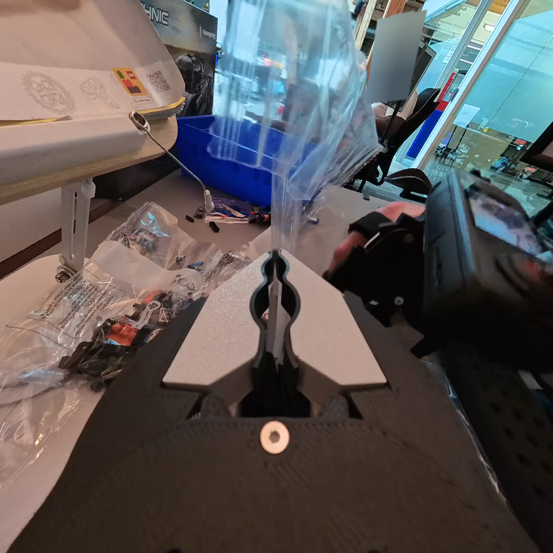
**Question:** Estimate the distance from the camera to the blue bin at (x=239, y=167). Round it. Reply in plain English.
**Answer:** Maybe 44 cm.

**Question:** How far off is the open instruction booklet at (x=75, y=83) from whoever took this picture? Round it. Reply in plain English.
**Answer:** That's 13 cm.

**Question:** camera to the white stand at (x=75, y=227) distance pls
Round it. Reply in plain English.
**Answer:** About 19 cm from the camera.

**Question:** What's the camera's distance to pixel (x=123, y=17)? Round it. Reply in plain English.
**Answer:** Somewhere near 16 cm.

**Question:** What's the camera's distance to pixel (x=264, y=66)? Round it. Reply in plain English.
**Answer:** Roughly 12 cm.

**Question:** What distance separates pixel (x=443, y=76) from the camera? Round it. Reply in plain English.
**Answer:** 377 cm, roughly.

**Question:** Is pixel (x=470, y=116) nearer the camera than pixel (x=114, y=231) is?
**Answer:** no

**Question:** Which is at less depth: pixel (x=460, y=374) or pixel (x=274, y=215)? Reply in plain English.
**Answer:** That would be pixel (x=274, y=215).

